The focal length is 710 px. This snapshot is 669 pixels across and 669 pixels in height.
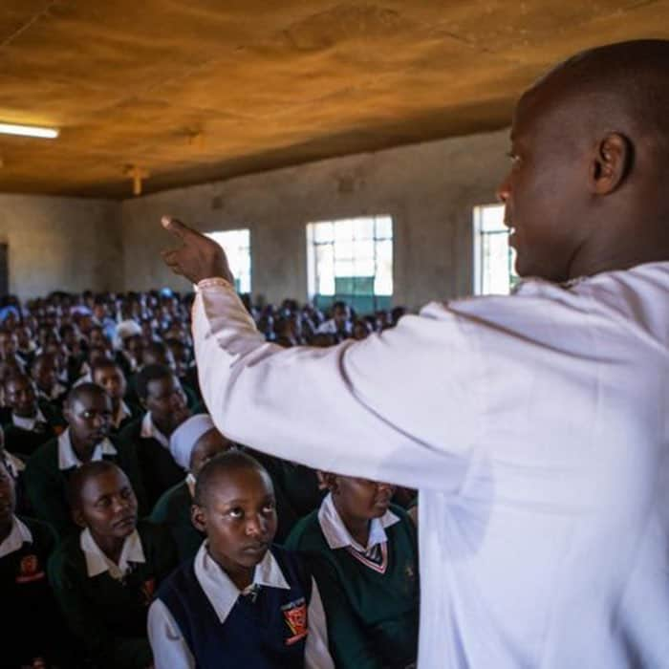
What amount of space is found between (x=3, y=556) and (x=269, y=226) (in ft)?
29.3

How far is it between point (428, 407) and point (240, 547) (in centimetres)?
139

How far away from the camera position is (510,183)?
0.86 m

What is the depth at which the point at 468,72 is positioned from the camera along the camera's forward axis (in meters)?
5.33

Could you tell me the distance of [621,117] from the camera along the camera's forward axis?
2.48ft

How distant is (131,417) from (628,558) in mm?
3904

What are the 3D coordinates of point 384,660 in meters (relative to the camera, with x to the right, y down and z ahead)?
(0.15, 0.96, 2.10)

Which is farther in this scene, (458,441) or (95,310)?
(95,310)

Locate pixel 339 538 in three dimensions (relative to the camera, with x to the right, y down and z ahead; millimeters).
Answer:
(16, 619, 2166)

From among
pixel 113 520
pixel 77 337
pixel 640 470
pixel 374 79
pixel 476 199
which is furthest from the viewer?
pixel 476 199

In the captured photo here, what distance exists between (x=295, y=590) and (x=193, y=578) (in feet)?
0.89

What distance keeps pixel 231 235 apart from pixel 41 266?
4.46 m

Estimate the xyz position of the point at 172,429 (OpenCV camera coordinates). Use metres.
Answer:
(-0.82, 0.48, 3.62)

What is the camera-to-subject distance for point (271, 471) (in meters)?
3.11

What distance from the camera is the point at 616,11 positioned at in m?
4.09

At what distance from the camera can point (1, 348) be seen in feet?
18.5

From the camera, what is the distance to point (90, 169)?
33.9ft

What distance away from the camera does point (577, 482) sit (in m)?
0.67

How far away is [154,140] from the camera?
26.2ft

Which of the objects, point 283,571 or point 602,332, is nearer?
point 602,332

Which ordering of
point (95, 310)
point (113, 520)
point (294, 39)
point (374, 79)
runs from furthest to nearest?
point (95, 310) → point (374, 79) → point (294, 39) → point (113, 520)

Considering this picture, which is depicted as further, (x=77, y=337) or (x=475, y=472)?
(x=77, y=337)

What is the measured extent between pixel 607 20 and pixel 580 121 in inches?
159
